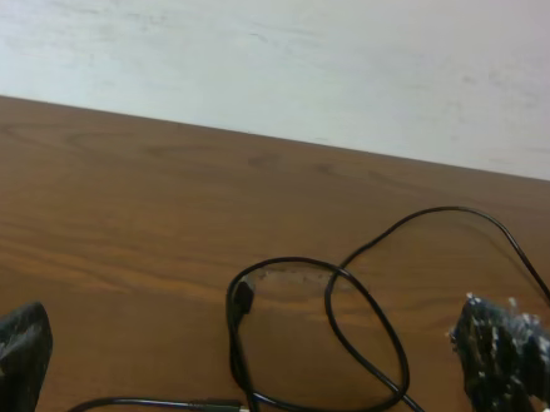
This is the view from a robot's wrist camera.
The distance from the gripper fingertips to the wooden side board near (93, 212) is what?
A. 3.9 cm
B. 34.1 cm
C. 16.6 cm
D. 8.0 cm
B. 34.1 cm
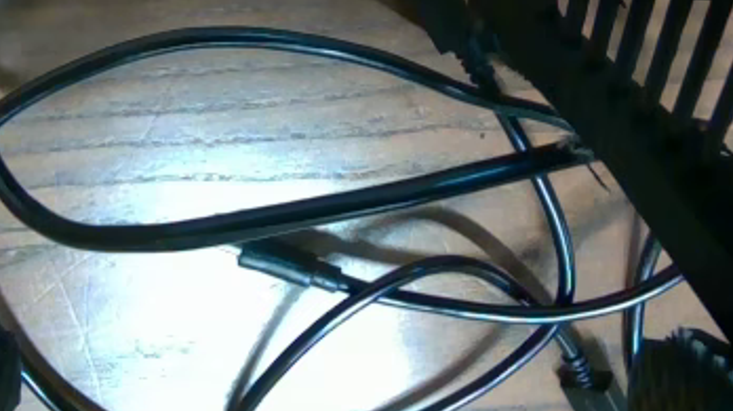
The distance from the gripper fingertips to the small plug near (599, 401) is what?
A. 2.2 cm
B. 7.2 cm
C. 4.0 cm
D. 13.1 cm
D. 13.1 cm
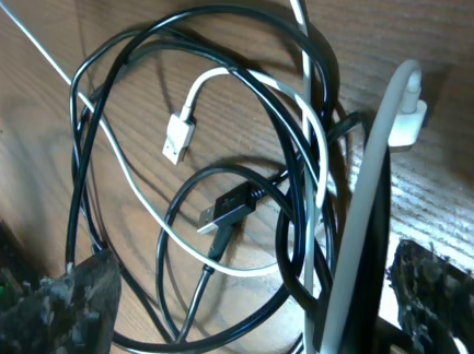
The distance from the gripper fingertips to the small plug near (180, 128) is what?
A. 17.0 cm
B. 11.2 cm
B. 11.2 cm
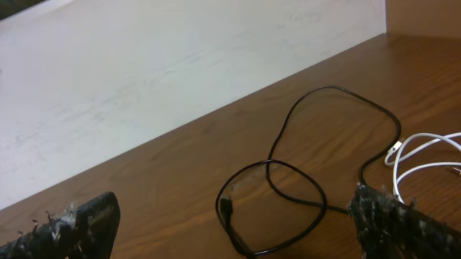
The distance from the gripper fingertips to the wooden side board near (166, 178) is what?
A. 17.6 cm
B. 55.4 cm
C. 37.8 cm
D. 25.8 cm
C. 37.8 cm
